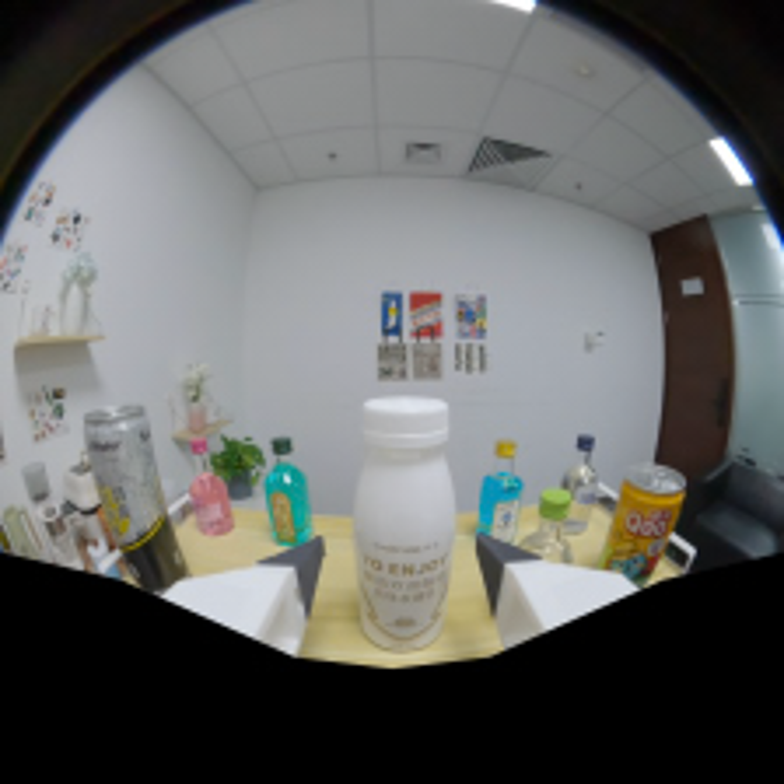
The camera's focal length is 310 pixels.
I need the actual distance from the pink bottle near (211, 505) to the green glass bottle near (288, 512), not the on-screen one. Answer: 8 centimetres
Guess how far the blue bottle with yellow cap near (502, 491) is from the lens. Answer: 24 centimetres
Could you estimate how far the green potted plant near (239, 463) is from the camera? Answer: 127 centimetres
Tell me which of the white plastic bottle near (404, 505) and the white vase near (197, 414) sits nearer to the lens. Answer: the white plastic bottle
